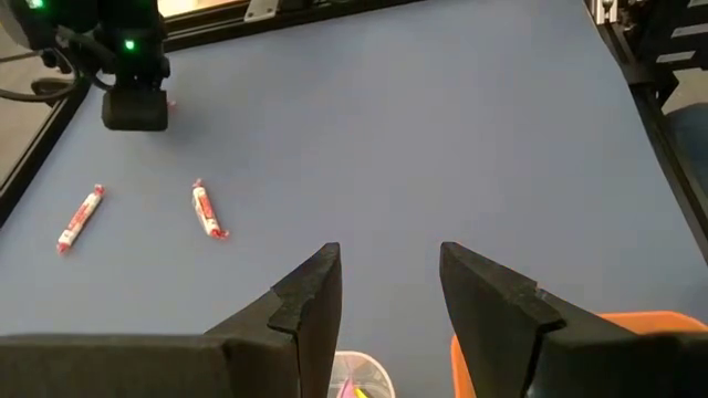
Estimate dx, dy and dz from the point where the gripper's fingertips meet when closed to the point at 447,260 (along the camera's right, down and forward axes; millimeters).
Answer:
(15, -3, -9)

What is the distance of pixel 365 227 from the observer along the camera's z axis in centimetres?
32.4

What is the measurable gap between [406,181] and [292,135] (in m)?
0.149

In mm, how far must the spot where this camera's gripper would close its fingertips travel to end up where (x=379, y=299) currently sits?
187

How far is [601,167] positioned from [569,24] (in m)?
0.194

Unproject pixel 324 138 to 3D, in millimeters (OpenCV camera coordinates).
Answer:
(-35, -70, 393)

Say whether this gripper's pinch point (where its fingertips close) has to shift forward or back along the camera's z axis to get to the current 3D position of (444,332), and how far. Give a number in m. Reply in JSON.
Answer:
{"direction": "forward", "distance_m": 0.153}

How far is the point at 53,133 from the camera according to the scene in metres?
0.522

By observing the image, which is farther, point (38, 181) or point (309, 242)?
point (38, 181)

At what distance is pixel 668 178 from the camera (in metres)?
0.282

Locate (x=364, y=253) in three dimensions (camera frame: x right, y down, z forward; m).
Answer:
(0.006, 0.044, 0.311)

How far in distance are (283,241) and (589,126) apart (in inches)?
11.73

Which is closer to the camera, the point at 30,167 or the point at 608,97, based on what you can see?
the point at 608,97

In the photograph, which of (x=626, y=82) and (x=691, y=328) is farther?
(x=626, y=82)

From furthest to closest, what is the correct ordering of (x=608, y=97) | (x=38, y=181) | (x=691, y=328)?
(x=38, y=181)
(x=608, y=97)
(x=691, y=328)

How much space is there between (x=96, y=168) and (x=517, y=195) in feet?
1.654

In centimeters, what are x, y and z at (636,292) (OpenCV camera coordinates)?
(19.4, 6.2, 24.6)

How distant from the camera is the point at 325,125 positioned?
402mm

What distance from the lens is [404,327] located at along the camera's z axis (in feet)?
0.890

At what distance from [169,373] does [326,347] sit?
5.1 centimetres

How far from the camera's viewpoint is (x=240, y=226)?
0.359 m

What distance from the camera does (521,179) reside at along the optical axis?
0.310 metres

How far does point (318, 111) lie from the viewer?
1.373 feet

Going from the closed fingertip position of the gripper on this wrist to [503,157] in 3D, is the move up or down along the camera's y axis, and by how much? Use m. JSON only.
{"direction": "up", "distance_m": 0.060}

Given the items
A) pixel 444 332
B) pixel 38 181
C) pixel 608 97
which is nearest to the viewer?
pixel 444 332

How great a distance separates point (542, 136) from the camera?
12.90 inches

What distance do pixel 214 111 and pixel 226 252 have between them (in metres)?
0.215
